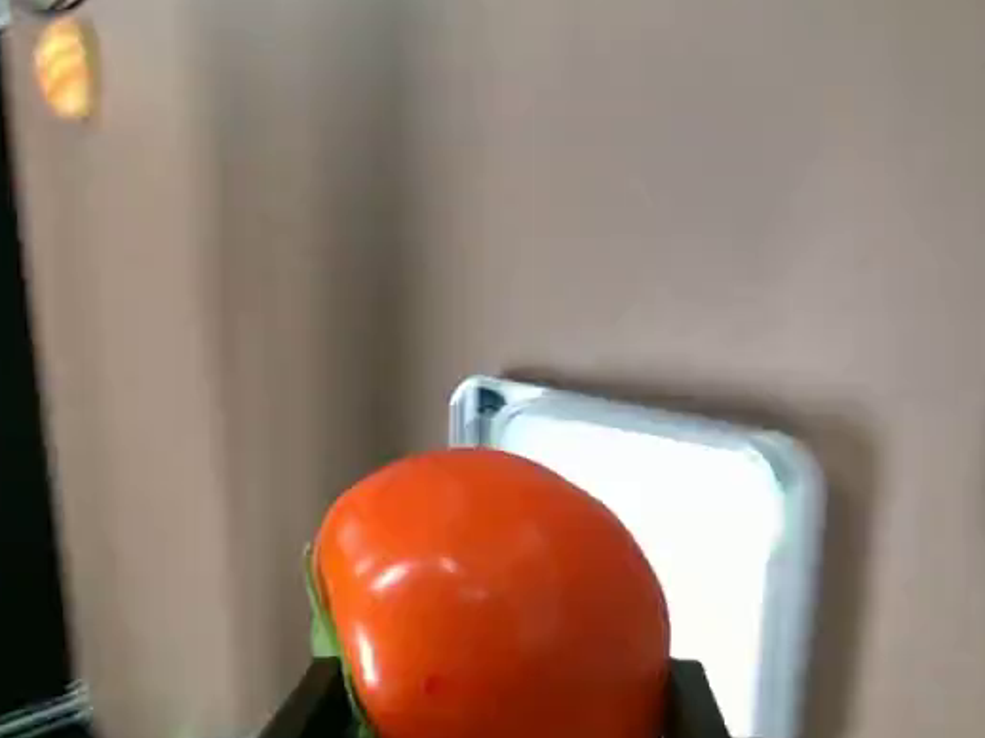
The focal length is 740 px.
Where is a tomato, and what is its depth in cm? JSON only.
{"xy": [497, 602], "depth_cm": 12.6}
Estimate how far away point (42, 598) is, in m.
1.322
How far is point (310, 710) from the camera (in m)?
0.122
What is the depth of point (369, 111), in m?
0.450
